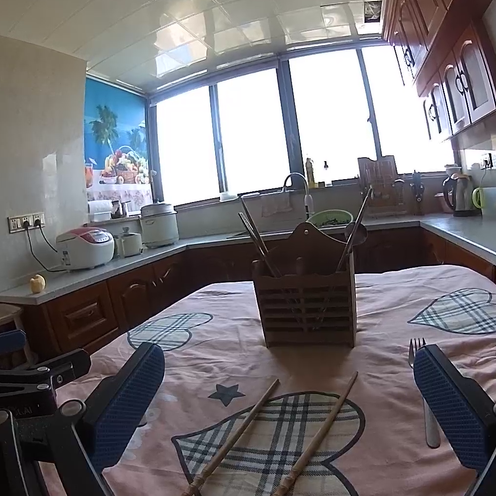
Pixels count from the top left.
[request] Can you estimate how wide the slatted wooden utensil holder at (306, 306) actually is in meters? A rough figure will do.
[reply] About 0.15 m
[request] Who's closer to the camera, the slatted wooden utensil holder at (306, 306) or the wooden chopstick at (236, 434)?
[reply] The wooden chopstick
